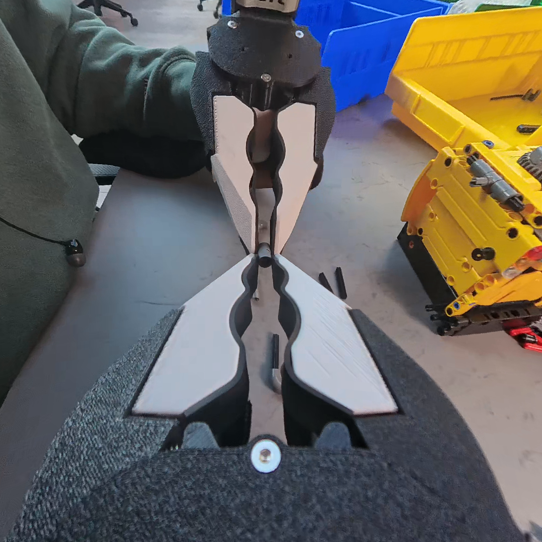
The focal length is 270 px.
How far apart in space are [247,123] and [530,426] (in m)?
0.261

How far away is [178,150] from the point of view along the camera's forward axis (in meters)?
0.310

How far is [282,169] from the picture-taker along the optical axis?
0.536 feet

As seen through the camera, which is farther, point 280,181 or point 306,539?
point 280,181

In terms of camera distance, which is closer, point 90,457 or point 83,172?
point 90,457

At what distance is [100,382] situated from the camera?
0.068 m

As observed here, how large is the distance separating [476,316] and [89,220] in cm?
32.7

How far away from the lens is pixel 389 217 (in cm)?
28.5

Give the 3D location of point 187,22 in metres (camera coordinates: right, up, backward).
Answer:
(-0.901, 2.686, -3.017)

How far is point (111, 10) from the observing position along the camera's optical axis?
3.161 meters

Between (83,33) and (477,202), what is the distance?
15.44 inches

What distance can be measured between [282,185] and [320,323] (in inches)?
3.93

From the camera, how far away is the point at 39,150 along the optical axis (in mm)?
211

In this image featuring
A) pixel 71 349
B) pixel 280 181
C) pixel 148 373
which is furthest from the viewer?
pixel 71 349

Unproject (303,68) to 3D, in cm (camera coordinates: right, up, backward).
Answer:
(2.1, 12.9, -17.7)

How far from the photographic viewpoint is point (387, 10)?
491 mm

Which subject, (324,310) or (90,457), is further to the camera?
(324,310)

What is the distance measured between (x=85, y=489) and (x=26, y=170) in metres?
0.236

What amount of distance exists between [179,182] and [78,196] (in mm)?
102

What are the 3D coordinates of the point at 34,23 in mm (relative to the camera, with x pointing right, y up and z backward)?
(-221, 231, -259)

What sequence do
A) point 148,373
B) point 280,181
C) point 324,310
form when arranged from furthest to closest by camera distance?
point 280,181, point 324,310, point 148,373

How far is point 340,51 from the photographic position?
34.1 centimetres

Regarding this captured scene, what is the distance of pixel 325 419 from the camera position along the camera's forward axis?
0.066 meters
